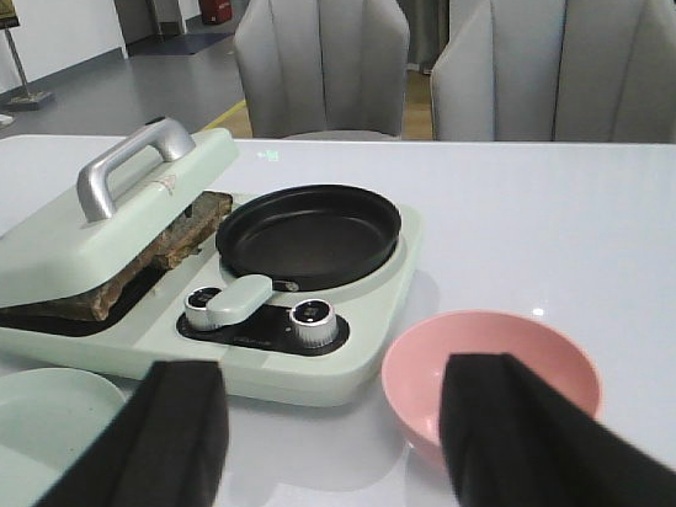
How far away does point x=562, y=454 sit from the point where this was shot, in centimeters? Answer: 8.0
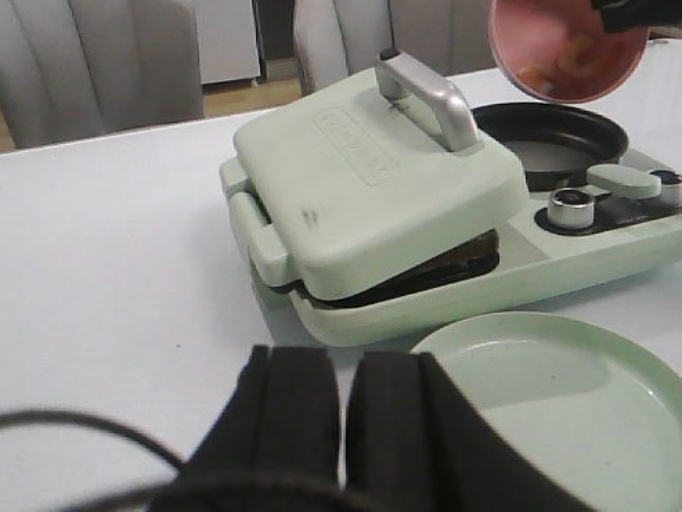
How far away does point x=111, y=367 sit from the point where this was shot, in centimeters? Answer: 50.0
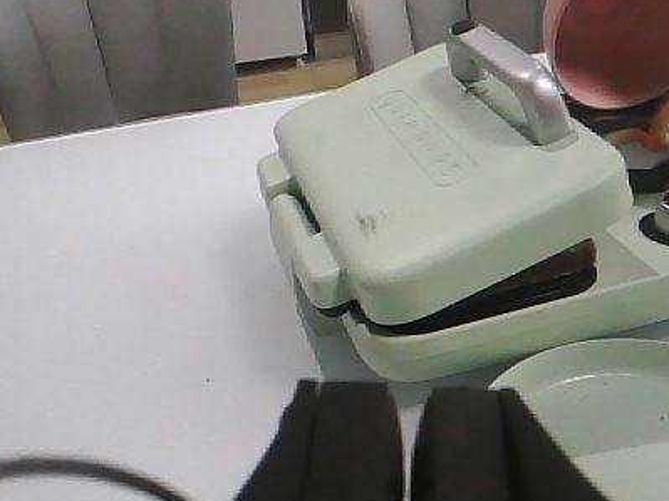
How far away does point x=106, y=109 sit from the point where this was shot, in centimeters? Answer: 176.5
